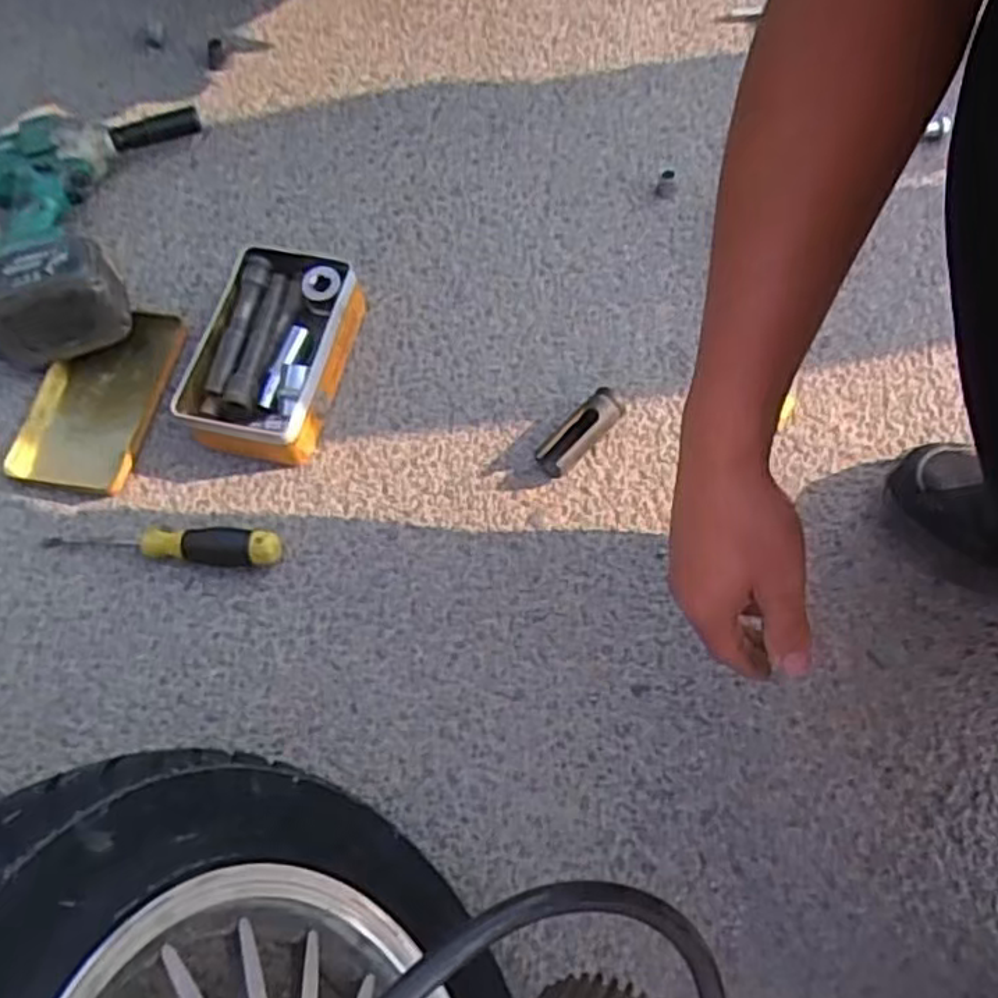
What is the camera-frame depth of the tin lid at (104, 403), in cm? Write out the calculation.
Opposite edges: (145, 311), (55, 489)
Actual span across the line of sight ≈ 16.7 cm
Span in pixels = √((145 - 55)² + (489 - 311)²) = 199 px
Focal length ≈ 850 px
Distance from the camera = focal length × actual span / span in pixels = 850 × 16.7 / 199 = 71.3 cm
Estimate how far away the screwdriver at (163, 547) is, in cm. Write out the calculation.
Opposite edges: (44, 547), (283, 547)
Actual span across the line of sight ≈ 18.3 cm
Span in pixels = 283 - 44 = 239 px
Distance from the camera = focal length × actual span / span in pixels = 850 × 18.3 / 239 = 65.1 cm
